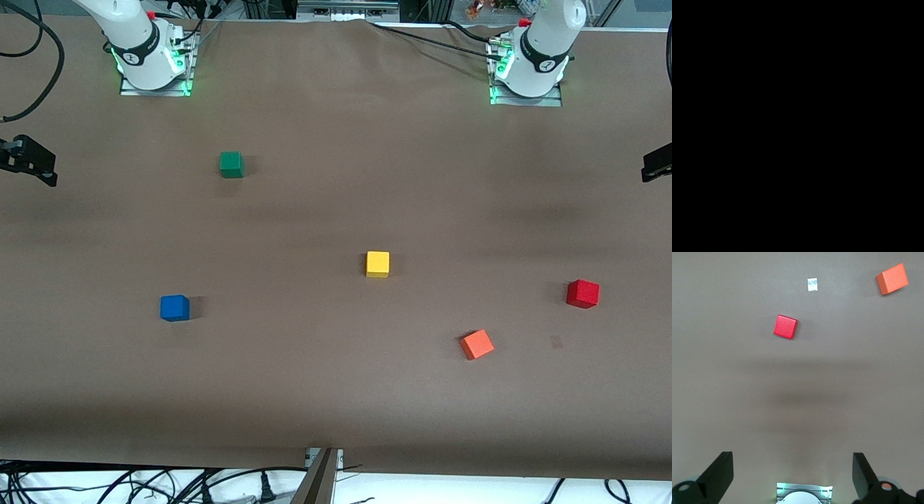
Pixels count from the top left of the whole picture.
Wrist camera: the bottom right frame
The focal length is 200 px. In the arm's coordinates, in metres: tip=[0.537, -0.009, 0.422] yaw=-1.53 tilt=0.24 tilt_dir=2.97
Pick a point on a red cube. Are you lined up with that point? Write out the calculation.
Red cube: pixel (786, 327)
Going straight down, the gripper lands at: (810, 354)
Gap right in the image ~ -0.060 m
Gap up in the image ~ 0.076 m
Image right, in the arm's axes = (cos(yaw), sin(yaw)) = (cos(-1.53), sin(-1.53)) = (0.041, -0.999)
Image up, in the arm's axes = (-sin(yaw), cos(yaw)) = (0.999, 0.041)
Move = gap right * image right + gap up * image up = -0.060 * (0.041, -0.999) + 0.076 * (0.999, 0.041) = (0.073, 0.063) m
New position = tip + move = (0.537, -0.009) + (0.073, 0.063) = (0.610, 0.054) m
Length of the move = sqrt(0.073**2 + 0.063**2) = 0.096 m
Lined up (within 0.02 m)? 0.096 >= 0.02, so no
